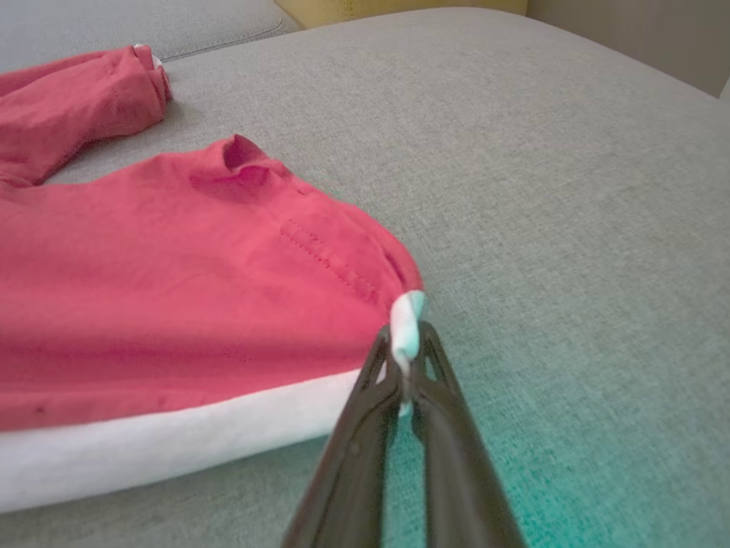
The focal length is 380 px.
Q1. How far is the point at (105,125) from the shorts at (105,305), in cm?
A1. 12.4 centimetres.

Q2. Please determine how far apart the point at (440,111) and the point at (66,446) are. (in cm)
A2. 20.5 centimetres.

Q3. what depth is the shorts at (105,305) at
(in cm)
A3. 12.5 centimetres.

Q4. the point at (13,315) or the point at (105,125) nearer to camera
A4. The point at (13,315).

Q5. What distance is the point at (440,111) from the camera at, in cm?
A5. 20.4 centimetres.

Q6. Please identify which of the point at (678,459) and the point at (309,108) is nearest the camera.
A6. The point at (678,459).

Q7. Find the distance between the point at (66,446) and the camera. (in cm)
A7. 10.2 centimetres.

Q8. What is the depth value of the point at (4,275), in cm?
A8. 13.5 centimetres.

